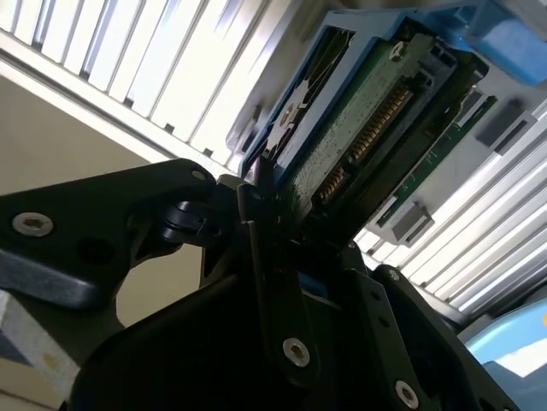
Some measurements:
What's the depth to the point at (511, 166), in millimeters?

Roughly 304 millimeters from the viewpoint.

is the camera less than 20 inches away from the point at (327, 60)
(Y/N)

Y

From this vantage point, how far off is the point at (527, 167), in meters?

Approximately 0.303 meters.

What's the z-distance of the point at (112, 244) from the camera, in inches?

It's about 2.9 inches away.

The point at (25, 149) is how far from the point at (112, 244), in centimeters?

About 34.6 centimeters apart.

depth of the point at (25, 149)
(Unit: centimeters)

It's about 33.7 centimeters away.

